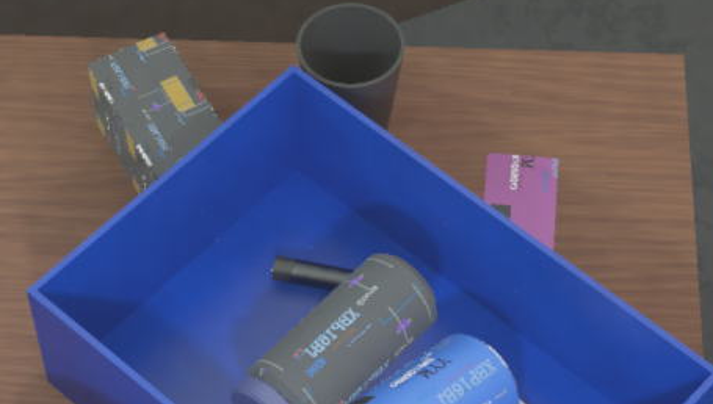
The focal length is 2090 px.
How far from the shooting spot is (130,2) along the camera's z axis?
6.205ft

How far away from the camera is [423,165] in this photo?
1443mm

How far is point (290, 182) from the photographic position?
1578 mm

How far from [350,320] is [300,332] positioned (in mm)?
34

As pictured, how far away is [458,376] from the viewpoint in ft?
4.513

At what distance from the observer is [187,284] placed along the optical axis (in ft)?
5.003

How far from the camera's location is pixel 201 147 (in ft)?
4.760

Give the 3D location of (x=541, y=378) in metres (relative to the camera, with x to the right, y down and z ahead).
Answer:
(0.131, 0.125, 1.480)

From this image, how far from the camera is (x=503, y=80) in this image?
1639 millimetres

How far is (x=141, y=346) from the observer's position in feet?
4.901

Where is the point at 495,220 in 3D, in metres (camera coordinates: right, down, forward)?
(0.095, 0.012, 1.420)

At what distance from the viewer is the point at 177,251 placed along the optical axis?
151.0 centimetres

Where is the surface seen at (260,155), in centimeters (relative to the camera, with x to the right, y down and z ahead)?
(-7.0, -3.4, 152.6)
